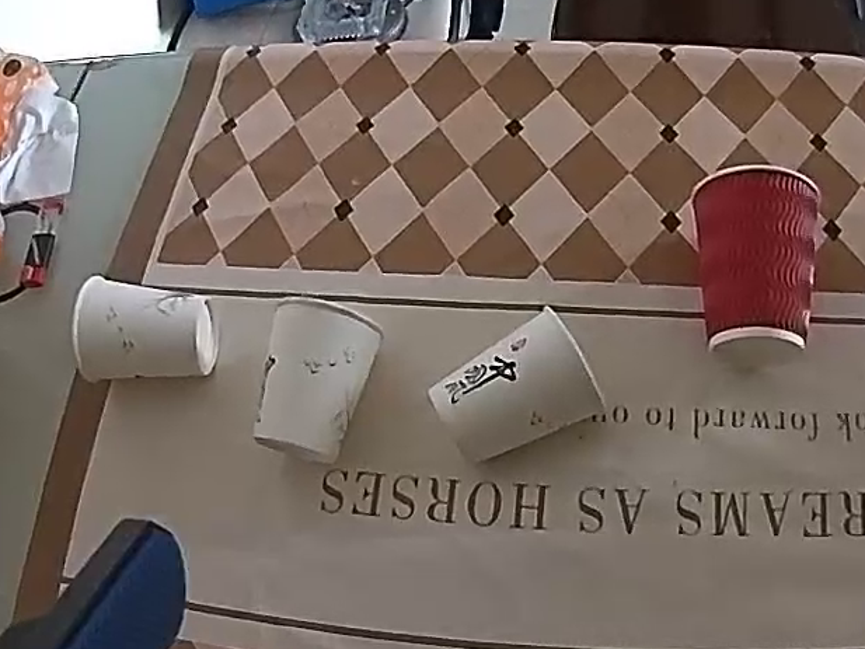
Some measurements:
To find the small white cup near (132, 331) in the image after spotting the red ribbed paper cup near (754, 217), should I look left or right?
Left
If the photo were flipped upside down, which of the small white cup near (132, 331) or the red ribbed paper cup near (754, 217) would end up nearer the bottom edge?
The red ribbed paper cup
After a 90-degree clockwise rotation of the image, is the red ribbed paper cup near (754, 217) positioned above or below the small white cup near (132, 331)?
Below
